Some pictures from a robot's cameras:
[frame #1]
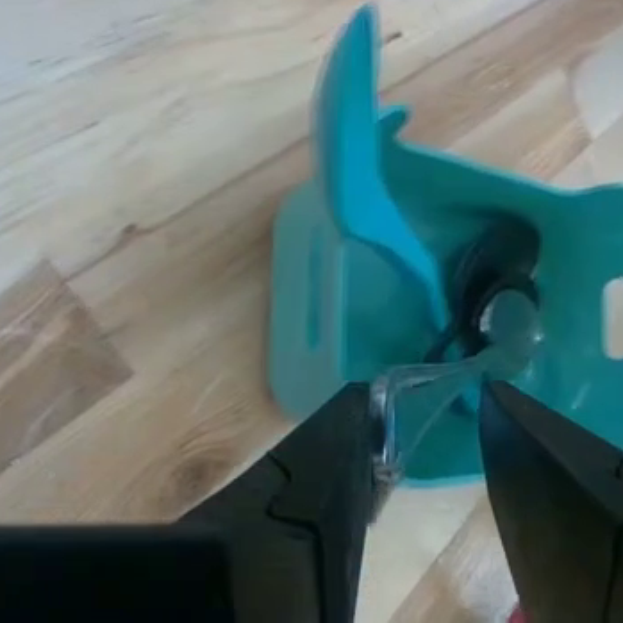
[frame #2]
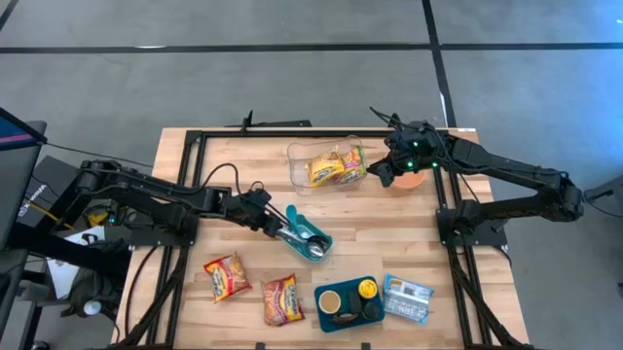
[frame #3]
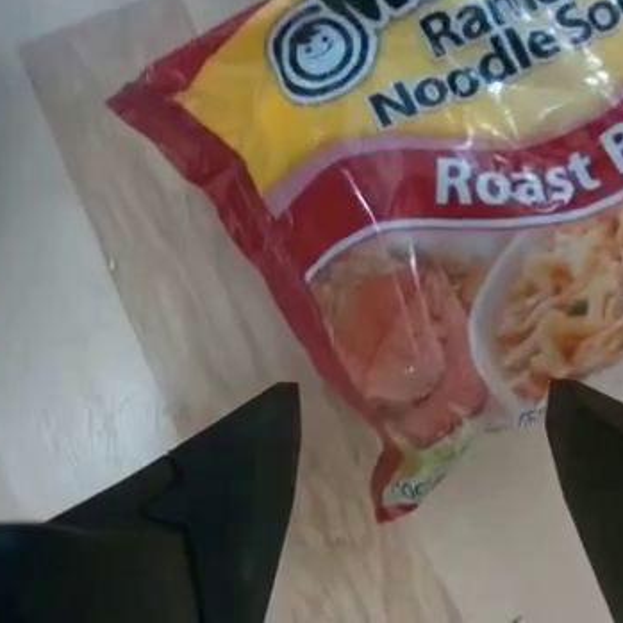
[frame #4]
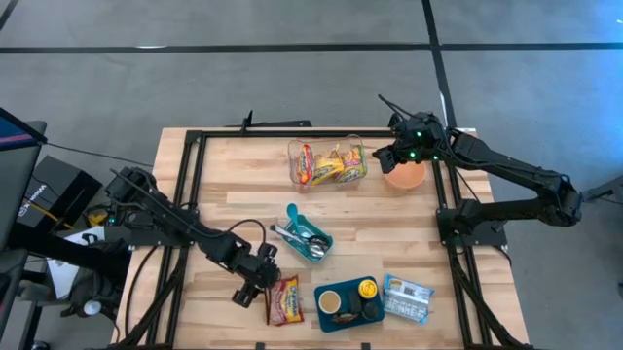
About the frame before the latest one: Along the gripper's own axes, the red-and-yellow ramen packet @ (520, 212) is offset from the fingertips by 16mm right, 35mm up and 10mm forward.
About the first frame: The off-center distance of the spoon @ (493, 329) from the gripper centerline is 34mm right.
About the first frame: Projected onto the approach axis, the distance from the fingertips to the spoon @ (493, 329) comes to 114mm.
